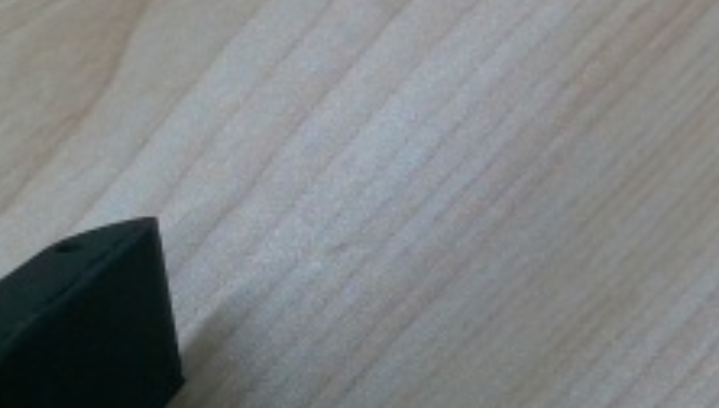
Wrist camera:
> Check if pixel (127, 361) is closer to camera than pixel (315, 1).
Yes.
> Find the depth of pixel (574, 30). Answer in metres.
0.115 m.
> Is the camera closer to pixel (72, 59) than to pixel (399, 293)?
No.
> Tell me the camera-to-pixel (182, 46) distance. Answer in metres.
0.123 m.
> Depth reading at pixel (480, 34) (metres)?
0.117 m.
